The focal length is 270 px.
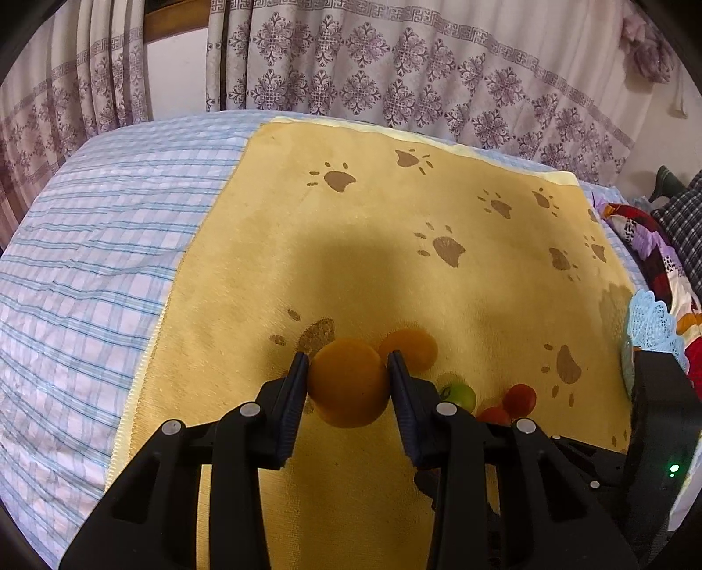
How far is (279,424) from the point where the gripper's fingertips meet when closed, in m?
0.061

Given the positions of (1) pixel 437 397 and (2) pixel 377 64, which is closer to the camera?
(1) pixel 437 397

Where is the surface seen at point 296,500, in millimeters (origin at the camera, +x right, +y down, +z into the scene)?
(-31, 126, 124)

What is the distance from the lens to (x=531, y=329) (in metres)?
0.226

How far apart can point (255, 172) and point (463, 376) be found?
0.321 meters

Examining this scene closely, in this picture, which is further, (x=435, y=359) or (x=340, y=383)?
(x=435, y=359)

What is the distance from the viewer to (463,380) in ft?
0.625

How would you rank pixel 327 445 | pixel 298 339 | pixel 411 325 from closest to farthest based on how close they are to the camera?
1. pixel 327 445
2. pixel 298 339
3. pixel 411 325

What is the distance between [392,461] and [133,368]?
20.3 centimetres

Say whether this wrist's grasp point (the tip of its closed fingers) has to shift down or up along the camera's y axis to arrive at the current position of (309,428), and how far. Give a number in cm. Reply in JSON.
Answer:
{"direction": "down", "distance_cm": 5.3}

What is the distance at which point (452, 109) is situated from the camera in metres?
0.607

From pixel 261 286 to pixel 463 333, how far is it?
172mm

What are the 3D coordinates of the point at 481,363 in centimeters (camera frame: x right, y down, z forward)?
(11.2, 6.1, 20.1)

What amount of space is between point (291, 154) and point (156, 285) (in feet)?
0.799

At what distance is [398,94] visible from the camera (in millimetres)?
570

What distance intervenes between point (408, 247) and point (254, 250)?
146mm

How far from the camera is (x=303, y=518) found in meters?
0.117

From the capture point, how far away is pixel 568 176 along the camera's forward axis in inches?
15.67

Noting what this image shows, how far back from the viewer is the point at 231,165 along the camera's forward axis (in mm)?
316

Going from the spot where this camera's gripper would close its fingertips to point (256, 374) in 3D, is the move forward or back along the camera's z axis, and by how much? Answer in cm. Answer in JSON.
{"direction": "forward", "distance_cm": 3.3}

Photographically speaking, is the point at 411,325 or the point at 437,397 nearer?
the point at 437,397

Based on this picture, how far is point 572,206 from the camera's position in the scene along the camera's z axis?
38.0cm

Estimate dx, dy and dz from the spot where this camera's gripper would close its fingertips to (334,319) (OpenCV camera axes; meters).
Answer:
(-0.010, -0.012, 0.070)

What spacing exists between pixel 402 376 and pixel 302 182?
270 mm

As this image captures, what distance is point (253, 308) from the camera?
191 millimetres

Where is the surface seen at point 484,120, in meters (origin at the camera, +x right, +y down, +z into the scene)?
(0.429, -0.534, 0.651)

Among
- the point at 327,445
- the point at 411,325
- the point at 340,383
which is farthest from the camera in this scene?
the point at 411,325
